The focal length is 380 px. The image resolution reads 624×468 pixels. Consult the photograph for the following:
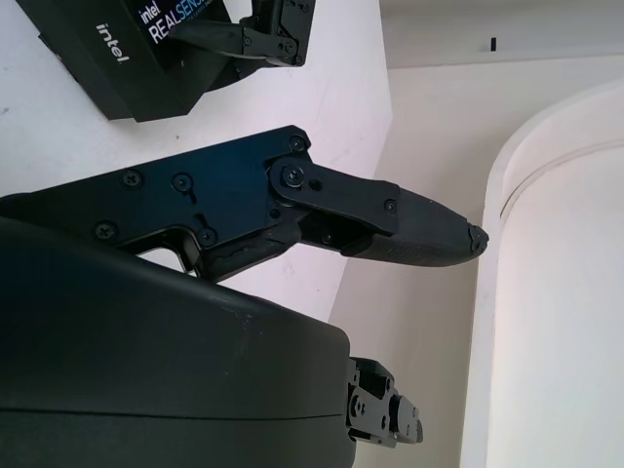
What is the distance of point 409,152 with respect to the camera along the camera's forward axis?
40.79 inches

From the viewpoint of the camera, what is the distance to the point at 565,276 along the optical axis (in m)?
0.763

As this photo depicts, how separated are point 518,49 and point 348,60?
29.29 inches

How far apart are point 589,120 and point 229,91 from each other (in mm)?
856

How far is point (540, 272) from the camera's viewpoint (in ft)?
2.582

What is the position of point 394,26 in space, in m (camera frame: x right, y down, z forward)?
(0.264, -0.740, 1.352)

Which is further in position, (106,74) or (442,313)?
(442,313)

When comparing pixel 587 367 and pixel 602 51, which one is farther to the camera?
pixel 602 51

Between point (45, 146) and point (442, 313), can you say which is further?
point (442, 313)

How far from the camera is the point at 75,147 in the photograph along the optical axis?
24.5cm

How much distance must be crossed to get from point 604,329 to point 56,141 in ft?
2.755

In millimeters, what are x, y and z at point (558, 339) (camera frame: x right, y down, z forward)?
(438, 193, 699)

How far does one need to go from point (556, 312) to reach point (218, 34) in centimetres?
76.6

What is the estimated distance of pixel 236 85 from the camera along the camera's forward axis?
390 mm

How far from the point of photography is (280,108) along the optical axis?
47.6 centimetres

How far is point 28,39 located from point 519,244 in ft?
2.891

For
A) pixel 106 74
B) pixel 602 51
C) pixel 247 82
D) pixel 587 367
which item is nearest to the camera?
pixel 106 74

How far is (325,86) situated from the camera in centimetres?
59.5

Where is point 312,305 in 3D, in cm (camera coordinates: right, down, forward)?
(-1.3, 12.1, 65.9)

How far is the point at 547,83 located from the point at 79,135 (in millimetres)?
1127

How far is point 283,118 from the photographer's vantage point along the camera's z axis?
484mm

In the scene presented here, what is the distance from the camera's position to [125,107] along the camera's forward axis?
24.5 centimetres

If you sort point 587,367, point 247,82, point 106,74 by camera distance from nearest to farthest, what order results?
point 106,74 → point 247,82 → point 587,367
